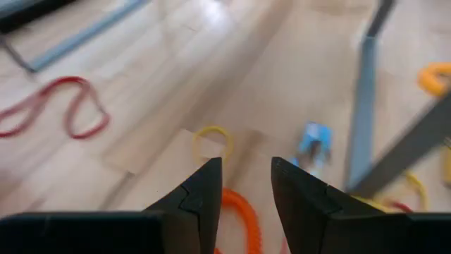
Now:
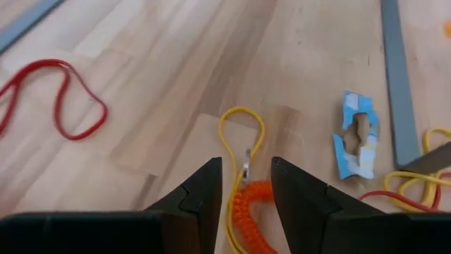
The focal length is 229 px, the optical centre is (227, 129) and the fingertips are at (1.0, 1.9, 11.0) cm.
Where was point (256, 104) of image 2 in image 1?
[229, 125]
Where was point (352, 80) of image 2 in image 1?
[317, 114]
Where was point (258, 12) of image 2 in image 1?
[249, 52]
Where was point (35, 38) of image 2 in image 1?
[67, 60]
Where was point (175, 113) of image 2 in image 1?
[161, 126]
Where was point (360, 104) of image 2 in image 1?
[319, 133]
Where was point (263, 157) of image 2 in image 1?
[225, 170]
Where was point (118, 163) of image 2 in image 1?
[106, 161]
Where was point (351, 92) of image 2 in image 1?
[314, 122]
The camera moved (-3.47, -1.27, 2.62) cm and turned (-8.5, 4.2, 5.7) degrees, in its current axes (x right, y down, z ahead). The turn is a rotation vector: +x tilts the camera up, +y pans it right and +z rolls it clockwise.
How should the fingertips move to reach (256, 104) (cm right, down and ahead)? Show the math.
Same point in image 1: (229, 125)
Lens distortion: small
Without the rotation = (229, 125) rotated by (8.5, -4.2, -5.7) degrees = (210, 91)
Shift in x = 210 - 256 = -46 px
Pixels from centre = 210 - 227 = -17 px
Depth = (focal length · move right - pixels from centre · move ahead) / shift = (229 · (-3.47) - (-17) · 2.62) / (-46) = (-794.63 - (-44.54)) / (-46) = -750.09 / (-46) = 16.3 cm
Right of the camera = (x - centre x) · depth / focal length = (256 - 227) · 16.3 / 229 = 2.1 cm
Down from the camera = (y - centre y) · depth / focal length = (104 - 129) · 16.3 / 229 = -1.8 cm
Offset = (right, down, depth) - fingertips = (2.1, -1.8, 16.3) - (1.0, 1.9, 11.0) = (1.1, -3.7, 5.3) cm
Is that point where the fingertips would close? no
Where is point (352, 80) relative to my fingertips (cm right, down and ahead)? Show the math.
Same point in image 1: (317, 114)
Lens distortion: small
Without the rotation = (317, 114) rotated by (8.5, -4.2, -5.7) degrees = (296, 72)
Shift in x = 296 - 352 = -56 px
Pixels from centre = 296 - 227 = 69 px
Depth = (focal length · move right - pixels from centre · move ahead) / shift = (229 · (-3.47) - 69 · 2.62) / (-56) = (-794.63 - 180.78) / (-56) = -975.41 / (-56) = 17.4 cm
Right of the camera = (x - centre x) · depth / focal length = (352 - 227) · 17.4 / 229 = 9.5 cm
Down from the camera = (y - centre y) · depth / focal length = (80 - 129) · 17.4 / 229 = -3.7 cm
Offset = (right, down, depth) - fingertips = (9.5, -3.7, 17.4) - (1.0, 1.9, 11.0) = (8.5, -5.6, 6.4) cm
Is that point where the fingertips would close? no
